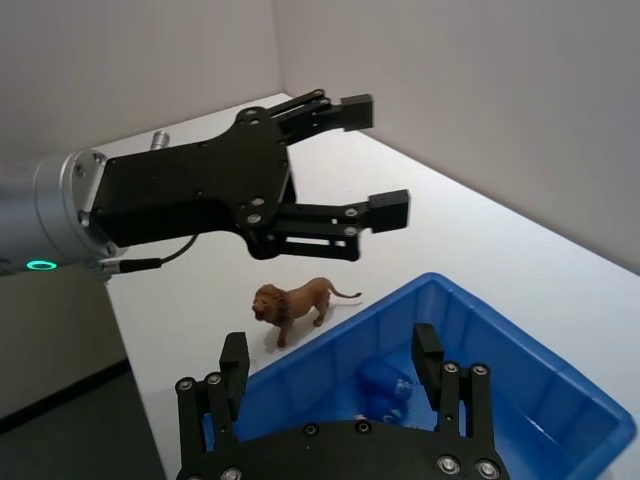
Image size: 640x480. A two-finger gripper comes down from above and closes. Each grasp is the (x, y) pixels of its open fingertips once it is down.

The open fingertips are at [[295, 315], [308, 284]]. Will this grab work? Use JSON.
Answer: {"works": false, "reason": "too_narrow"}

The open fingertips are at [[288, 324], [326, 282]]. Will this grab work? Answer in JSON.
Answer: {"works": false, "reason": "finger_hits_object"}

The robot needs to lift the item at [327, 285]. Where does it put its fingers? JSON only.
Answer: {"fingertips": [[292, 287], [312, 313]]}

